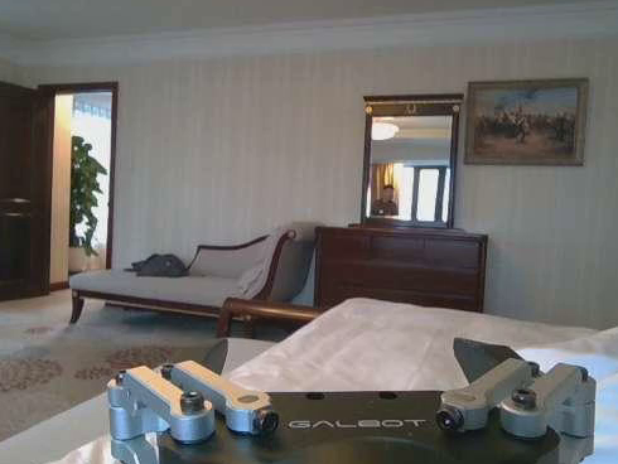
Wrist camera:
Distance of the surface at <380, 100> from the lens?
3.63m
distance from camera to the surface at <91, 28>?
4.12m
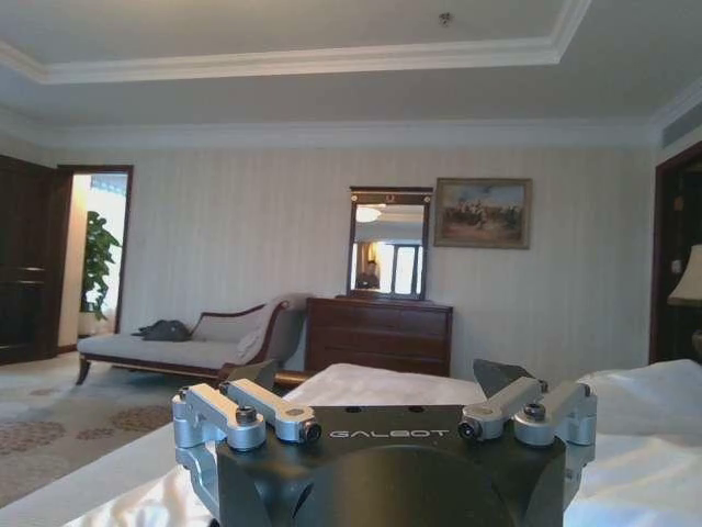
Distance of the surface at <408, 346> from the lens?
3.23m
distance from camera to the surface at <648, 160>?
3.37m
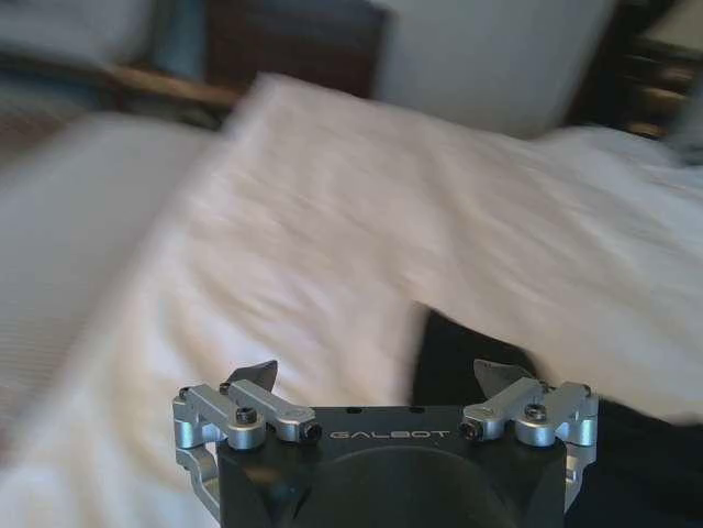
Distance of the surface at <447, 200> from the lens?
0.86m
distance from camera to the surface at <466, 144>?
1.24m
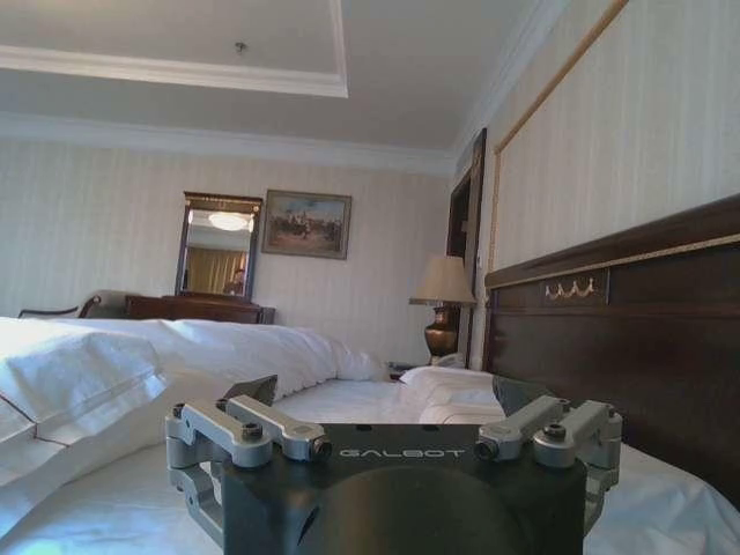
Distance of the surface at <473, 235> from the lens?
3.03m
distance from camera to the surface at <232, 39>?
2.87m
